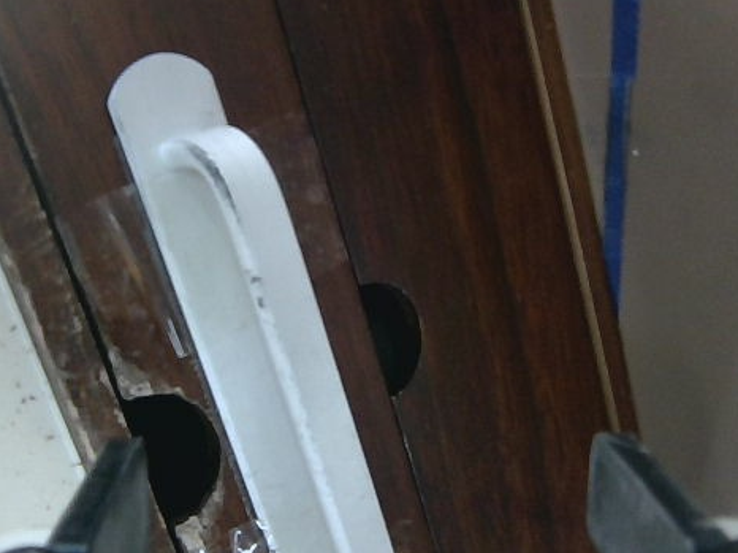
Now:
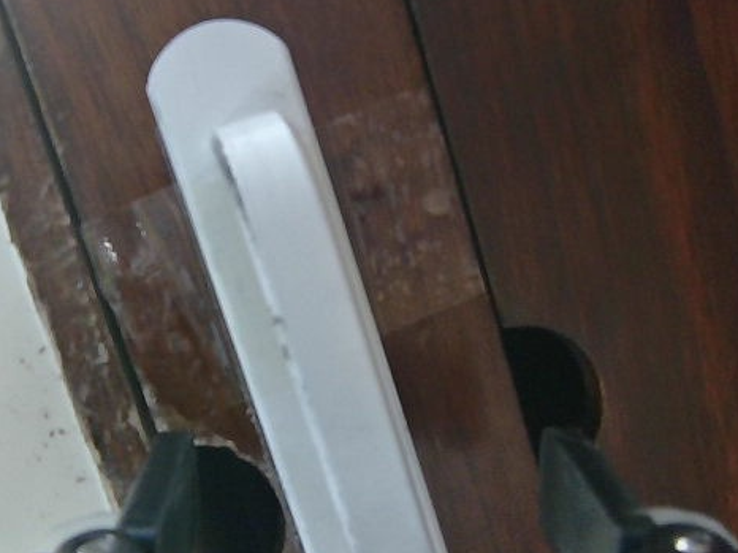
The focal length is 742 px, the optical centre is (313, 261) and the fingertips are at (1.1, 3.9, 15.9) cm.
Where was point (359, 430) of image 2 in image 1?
[314, 353]
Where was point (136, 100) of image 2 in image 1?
[96, 115]
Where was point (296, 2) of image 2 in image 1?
[213, 41]
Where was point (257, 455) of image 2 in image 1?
[199, 397]
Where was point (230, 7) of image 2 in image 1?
[165, 42]
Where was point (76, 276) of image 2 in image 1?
[53, 261]
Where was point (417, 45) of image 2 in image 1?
[296, 77]
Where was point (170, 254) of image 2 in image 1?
[128, 240]
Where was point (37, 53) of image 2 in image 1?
[12, 72]
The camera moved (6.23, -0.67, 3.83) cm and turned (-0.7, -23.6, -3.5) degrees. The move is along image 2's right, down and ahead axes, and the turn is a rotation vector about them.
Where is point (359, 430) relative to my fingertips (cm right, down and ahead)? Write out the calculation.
Match in image 1: (314, 353)
Lens distortion: small
With the camera's turn undone = (314, 353) rotated by (0.7, 23.6, 3.5) degrees = (632, 361)
Shift in x = 632 − 359 = 273 px
Pixels from centre = 632 − 313 = 319 px
Depth = (focal length × move right − pixels from centre × move ahead) / shift = (742 × 6.23 − 319 × 3.83) / 273 = (4622.66 − 1221.77) / 273 = 3400.89 / 273 = 12.5 cm
Right of the camera = (x − centre x) × depth / focal length = (359 − 313) × 12.5 / 742 = 0.8 cm
Down from the camera = (y − centre y) × depth / focal length = (430 − 261) × 12.5 / 742 = 2.8 cm
From the fingertips = (right, down, depth) − fingertips = (0.8, 2.8, 12.5) − (1.1, 3.9, 15.9) = (-0.3, -1.1, -3.4) cm
If I closed now, would that point be between the fingertips? maybe
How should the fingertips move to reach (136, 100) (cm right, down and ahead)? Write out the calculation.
Match in image 1: (96, 115)
Lens distortion: small
With the camera's turn undone = (96, 115) rotated by (0.7, 23.6, 3.5) degrees = (417, 107)
Shift in x = 417 − 136 = 281 px
Pixels from centre = 417 − 313 = 104 px
Depth = (focal length × move right − pixels from centre × move ahead) / shift = (742 × 6.23 − 104 × 3.83) / 281 = (4622.66 − 398.32) / 281 = 4224.34 / 281 = 15.0 cm
Right of the camera = (x − centre x) × depth / focal length = (136 − 313) × 15.0 / 742 = -3.6 cm
Down from the camera = (y − centre y) × depth / focal length = (100 − 261) × 15.0 / 742 = -3.3 cm
From the fingertips = (right, down, depth) − fingertips = (-3.6, -3.3, 15.0) − (1.1, 3.9, 15.9) = (-4.7, -7.2, -0.9) cm
If I closed now, would that point be between the fingertips? no
